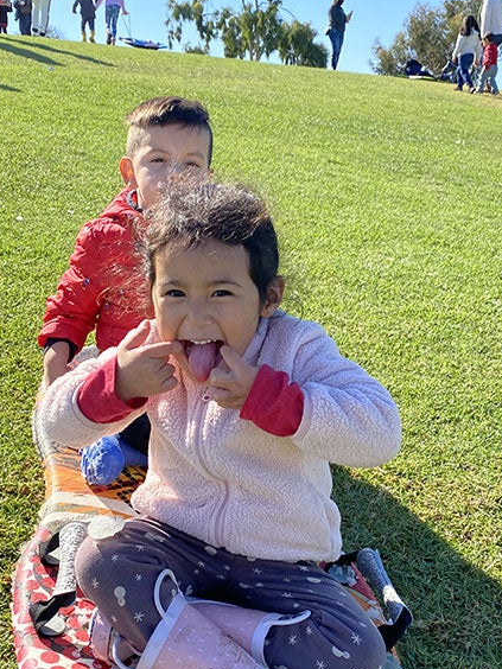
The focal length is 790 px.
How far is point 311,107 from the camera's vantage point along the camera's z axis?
12.5 metres

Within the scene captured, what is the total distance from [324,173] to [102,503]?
6437 mm

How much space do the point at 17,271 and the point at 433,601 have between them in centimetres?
334

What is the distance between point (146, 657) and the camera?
1992mm

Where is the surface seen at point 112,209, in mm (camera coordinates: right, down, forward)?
(-565, -503, 3232)

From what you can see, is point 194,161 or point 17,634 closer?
point 17,634

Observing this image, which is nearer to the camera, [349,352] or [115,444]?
[115,444]

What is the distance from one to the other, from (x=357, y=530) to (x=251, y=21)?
143 feet

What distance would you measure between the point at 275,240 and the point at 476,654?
58.4 inches

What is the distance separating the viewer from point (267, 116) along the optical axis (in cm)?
1111

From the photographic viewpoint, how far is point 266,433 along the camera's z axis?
216cm

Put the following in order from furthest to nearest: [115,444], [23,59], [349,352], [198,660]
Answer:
1. [23,59]
2. [349,352]
3. [115,444]
4. [198,660]

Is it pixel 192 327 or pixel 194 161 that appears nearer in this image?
pixel 192 327

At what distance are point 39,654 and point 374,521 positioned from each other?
4.89 ft

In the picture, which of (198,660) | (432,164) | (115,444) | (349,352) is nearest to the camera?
(198,660)

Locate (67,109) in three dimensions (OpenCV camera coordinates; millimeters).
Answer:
(-2169, -2626, 9447)

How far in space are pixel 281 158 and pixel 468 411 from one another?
18.1ft

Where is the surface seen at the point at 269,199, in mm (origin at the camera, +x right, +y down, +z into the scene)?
(53, -385, 2321)

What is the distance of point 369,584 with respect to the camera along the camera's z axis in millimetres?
2650

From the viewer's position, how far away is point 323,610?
212 cm

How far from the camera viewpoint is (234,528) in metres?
2.21

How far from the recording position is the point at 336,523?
235 centimetres

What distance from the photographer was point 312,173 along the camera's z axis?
27.9 ft
